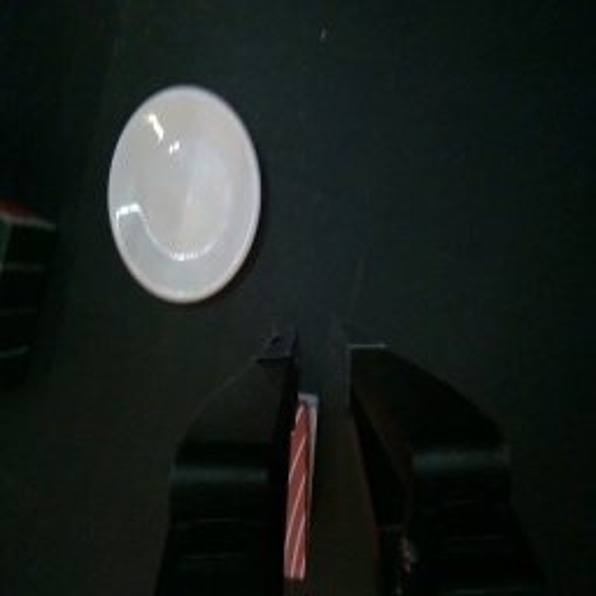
how wide is the white round plate, more than 0.04 m? -> Yep
Please tell me the depth of the white round plate as seen from the camera. Tell me briefly. -> Approximately 0.228 m.
